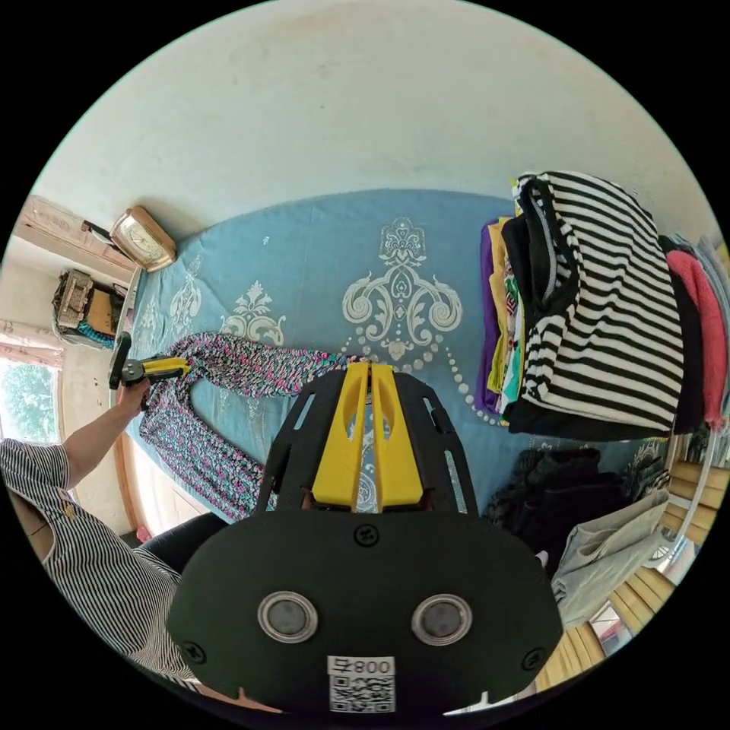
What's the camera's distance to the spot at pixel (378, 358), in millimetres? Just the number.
376
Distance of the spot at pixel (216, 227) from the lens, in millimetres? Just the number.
530
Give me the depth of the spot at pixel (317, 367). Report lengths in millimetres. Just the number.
384
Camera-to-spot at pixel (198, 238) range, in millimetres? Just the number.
554
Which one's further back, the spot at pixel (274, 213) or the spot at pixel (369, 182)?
spot at pixel (274, 213)
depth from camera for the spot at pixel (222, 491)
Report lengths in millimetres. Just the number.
436
